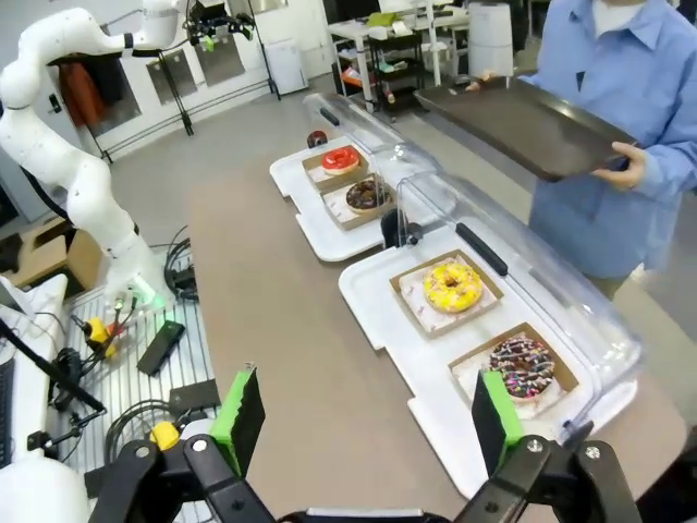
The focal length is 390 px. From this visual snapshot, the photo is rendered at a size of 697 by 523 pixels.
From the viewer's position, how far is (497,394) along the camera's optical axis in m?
0.122

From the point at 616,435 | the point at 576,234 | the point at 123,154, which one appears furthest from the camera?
the point at 123,154

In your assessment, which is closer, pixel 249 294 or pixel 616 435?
pixel 616 435

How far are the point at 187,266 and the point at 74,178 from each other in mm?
399

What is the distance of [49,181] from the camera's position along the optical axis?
0.693 m

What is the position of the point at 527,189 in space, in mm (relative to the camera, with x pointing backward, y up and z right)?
(-2172, 489, 1060)

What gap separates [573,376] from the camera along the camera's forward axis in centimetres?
47.4

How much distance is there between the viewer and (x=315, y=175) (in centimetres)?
97.7

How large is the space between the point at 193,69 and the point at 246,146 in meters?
1.290

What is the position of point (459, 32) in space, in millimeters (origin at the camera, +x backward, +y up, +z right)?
(-3010, 2135, 976)

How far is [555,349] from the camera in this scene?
1.790 feet

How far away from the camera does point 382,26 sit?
2.583 meters

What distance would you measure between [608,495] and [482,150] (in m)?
2.740

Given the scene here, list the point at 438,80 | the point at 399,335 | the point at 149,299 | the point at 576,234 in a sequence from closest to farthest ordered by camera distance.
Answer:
the point at 399,335 → the point at 576,234 → the point at 149,299 → the point at 438,80

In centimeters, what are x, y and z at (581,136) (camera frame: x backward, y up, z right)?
(-58.6, 23.5, 40.5)

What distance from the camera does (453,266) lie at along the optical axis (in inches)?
25.22

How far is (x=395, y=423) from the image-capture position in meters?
0.519

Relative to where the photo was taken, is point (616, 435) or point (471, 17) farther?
point (471, 17)

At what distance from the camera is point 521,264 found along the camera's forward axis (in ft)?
1.434

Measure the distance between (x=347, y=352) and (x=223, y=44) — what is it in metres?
3.854

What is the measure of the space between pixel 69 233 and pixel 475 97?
2657 mm

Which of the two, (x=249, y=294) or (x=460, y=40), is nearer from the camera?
(x=249, y=294)

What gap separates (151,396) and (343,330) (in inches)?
19.28
